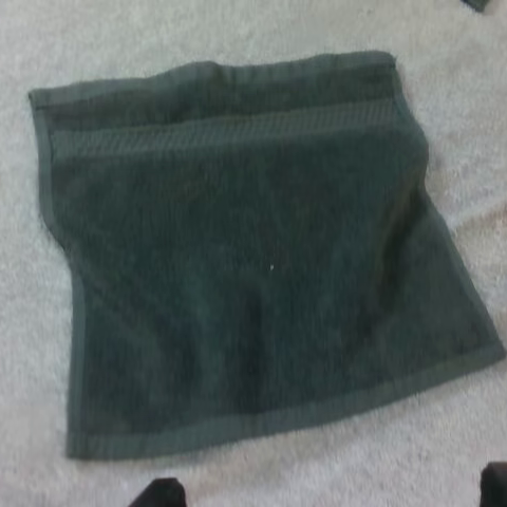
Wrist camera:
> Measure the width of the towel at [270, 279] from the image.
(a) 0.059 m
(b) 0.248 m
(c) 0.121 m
b
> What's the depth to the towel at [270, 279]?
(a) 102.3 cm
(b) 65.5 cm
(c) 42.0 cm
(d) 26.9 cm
c
